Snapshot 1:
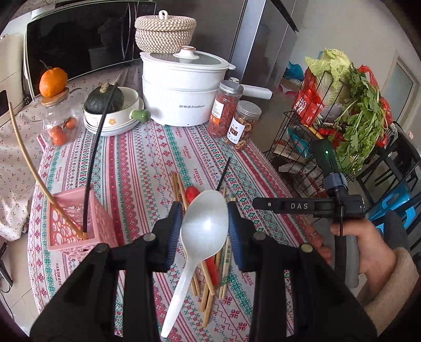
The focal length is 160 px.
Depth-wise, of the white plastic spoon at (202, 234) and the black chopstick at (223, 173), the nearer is the white plastic spoon.
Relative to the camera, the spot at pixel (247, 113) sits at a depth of 13 inches.
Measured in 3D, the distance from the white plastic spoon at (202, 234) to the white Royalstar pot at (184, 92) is 12 inches.
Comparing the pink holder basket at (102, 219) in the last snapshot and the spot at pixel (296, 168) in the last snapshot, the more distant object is the spot at pixel (296, 168) in the last snapshot.
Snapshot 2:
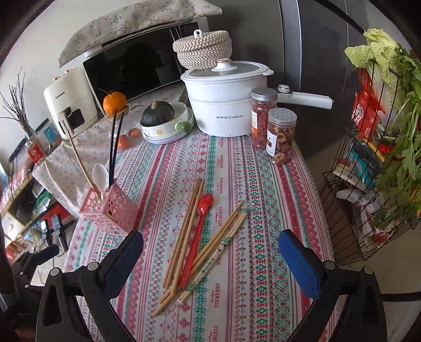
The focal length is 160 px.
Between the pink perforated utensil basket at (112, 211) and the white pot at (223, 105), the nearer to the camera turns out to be the pink perforated utensil basket.
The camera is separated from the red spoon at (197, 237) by 11 inches.
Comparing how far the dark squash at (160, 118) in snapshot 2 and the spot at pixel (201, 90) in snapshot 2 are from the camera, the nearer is the spot at pixel (201, 90) in snapshot 2.
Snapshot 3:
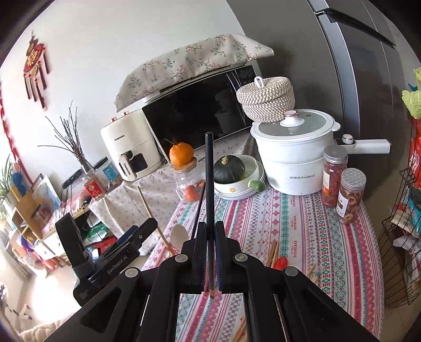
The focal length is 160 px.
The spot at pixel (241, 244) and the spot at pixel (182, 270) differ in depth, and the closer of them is the spot at pixel (182, 270).
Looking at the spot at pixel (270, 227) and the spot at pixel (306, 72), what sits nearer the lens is the spot at pixel (270, 227).
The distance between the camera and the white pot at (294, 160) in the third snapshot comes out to 13 inches.
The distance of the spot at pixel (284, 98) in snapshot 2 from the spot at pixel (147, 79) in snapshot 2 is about 19 inches.
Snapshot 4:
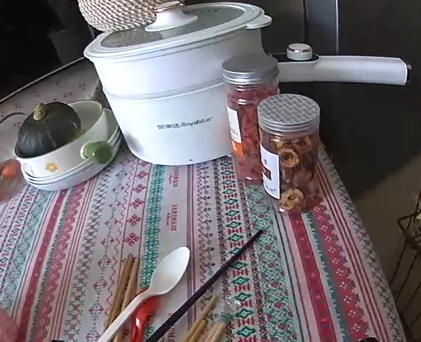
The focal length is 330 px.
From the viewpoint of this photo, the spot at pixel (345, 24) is 18 inches away.
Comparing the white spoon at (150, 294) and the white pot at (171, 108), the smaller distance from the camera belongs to the white spoon.
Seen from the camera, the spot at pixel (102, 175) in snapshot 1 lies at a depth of 11 inches.
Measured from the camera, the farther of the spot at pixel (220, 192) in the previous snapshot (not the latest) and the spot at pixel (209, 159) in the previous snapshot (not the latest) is the spot at pixel (220, 192) in the previous snapshot (not the latest).
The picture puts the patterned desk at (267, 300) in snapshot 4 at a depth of 11 inches.
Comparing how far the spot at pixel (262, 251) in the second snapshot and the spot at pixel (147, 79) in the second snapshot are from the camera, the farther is the spot at pixel (147, 79) in the second snapshot.
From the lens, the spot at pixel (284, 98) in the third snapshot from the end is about 14 inches away.
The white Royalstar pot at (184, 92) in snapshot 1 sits 13 inches from the camera.
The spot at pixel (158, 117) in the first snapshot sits 15 inches from the camera.
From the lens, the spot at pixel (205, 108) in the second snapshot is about 14 inches away.
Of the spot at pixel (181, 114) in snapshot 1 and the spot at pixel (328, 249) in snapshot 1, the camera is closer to the spot at pixel (328, 249) in snapshot 1.
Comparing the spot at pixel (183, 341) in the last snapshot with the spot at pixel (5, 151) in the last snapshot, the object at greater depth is the spot at pixel (5, 151) in the last snapshot.
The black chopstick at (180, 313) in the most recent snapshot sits 10 inches from the camera.
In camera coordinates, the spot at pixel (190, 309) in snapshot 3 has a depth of 10 inches.
